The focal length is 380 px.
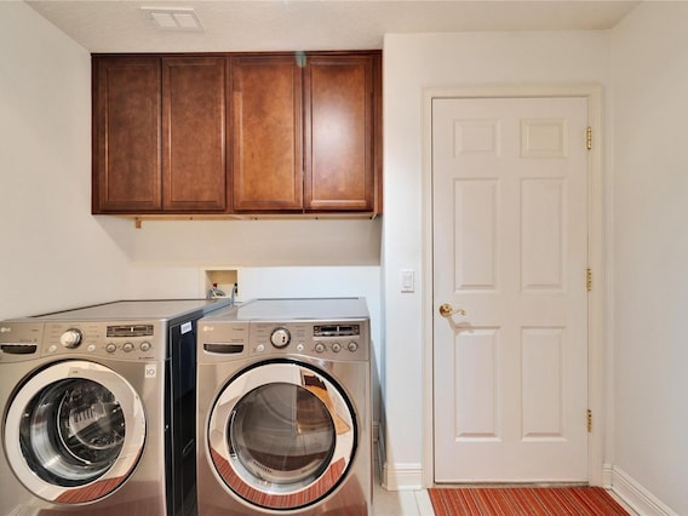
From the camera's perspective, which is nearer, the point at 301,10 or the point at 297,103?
the point at 301,10

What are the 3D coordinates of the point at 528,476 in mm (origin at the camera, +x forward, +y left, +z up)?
(1929, -967, -1143)

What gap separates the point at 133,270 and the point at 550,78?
8.74 ft

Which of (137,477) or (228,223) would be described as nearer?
(137,477)

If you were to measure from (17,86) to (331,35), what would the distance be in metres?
1.46

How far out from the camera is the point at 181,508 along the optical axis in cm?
170

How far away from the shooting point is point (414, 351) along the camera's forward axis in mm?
1947

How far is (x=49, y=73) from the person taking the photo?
1.90m

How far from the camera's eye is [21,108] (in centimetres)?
177

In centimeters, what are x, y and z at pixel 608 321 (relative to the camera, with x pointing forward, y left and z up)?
(188, -136, -33)

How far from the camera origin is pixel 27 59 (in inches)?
70.6

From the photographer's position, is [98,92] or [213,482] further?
[98,92]

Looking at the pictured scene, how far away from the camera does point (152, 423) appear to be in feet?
5.11

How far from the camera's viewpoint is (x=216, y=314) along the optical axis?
1.80 meters

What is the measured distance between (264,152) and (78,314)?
3.94 ft

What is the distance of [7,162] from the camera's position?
171 cm

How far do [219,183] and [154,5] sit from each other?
0.84 meters

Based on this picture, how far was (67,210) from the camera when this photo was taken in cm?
201

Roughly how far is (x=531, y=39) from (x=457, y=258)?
119cm

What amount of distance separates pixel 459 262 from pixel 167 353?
1437 mm

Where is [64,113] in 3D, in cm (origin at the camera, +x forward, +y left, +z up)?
(199, 143, 74)
